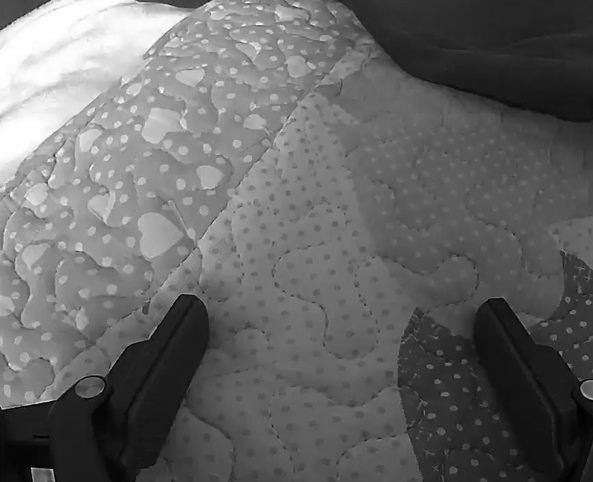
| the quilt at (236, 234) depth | 0.131 metres |
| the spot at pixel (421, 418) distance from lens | 0.094 metres |
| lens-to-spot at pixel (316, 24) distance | 0.196 metres |
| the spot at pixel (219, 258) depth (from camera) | 0.127 metres |
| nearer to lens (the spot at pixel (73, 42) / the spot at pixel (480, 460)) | the spot at pixel (480, 460) |
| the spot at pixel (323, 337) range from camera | 0.110 metres |
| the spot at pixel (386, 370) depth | 0.103 metres |
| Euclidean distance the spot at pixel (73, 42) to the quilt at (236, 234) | 0.214 metres |
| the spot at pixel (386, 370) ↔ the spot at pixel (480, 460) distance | 0.034 metres |
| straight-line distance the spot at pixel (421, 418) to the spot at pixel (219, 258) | 0.073 metres |
